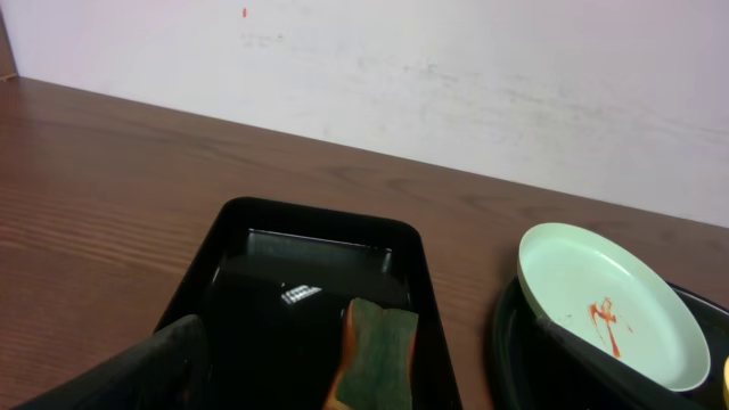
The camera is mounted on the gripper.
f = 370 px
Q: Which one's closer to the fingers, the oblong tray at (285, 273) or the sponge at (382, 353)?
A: sponge
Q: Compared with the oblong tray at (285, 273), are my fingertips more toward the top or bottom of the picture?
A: bottom
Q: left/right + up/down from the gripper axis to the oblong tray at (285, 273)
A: left by 2.9 inches; down by 5.1 inches
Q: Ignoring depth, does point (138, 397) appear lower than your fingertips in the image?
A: yes
